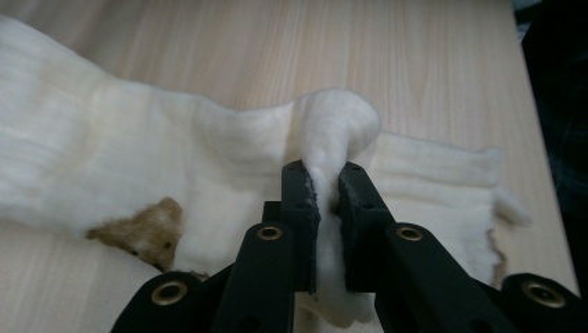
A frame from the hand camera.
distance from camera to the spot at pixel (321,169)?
Approximately 11.4 centimetres

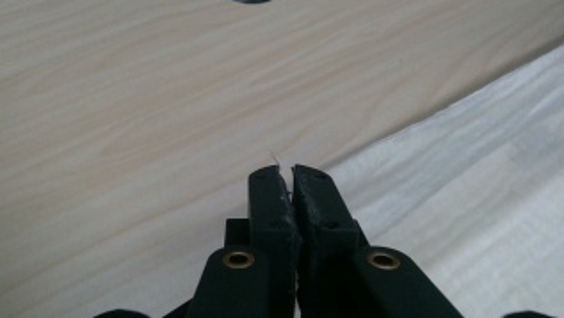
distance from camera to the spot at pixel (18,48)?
Approximately 25.0 centimetres

